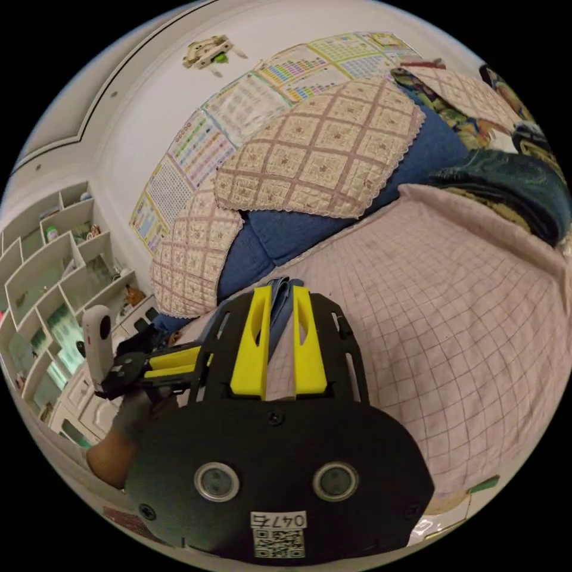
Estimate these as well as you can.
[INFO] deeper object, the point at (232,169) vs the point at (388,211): The point at (232,169)
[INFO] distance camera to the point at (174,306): 942mm
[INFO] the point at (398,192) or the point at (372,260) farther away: The point at (398,192)
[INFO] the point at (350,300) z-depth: 259mm
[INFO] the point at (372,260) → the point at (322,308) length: 264mm
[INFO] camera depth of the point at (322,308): 96mm
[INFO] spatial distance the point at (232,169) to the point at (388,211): 686mm
